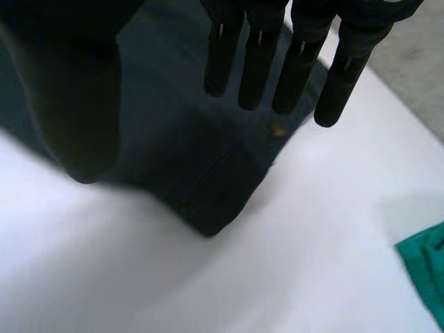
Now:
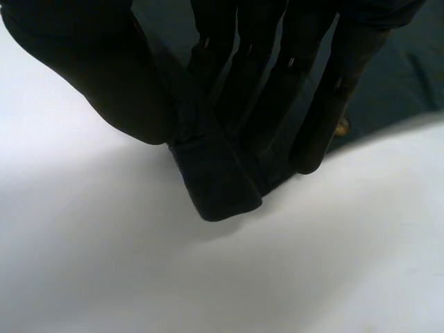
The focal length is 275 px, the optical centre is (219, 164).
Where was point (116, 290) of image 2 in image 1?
out of view
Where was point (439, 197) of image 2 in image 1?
[299, 278]
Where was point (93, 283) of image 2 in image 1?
out of view
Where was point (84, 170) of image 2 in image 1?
out of view
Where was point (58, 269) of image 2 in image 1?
out of view
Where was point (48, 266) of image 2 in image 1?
out of view
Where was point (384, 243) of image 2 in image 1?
out of view
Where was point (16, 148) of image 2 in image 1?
out of view
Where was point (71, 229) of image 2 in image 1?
out of view
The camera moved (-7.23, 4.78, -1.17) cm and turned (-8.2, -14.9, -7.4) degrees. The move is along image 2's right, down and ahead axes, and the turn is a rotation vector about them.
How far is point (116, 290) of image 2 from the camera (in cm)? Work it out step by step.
Same point in image 1: out of view, so can't triangulate
Depth ≈ 15.6 cm
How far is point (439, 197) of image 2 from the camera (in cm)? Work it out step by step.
Same point in image 1: (299, 278)
Lens distortion: small
With the camera's turn undone = (299, 278) rotated by (8.2, 14.9, 7.4) degrees = (363, 258)
Disparity in x = 363 − 439 = -76 px
Pixels from centre = 363 − 219 = 144 px
Depth = (focal length × move right − pixels from centre × move ahead) ÷ disparity = (275 × (-7.23) − 144 × (-1.17)) ÷ (-76) = (-1988.25 − (-168.48)) ÷ (-76) = -1819.77 ÷ (-76) = 23.9 cm
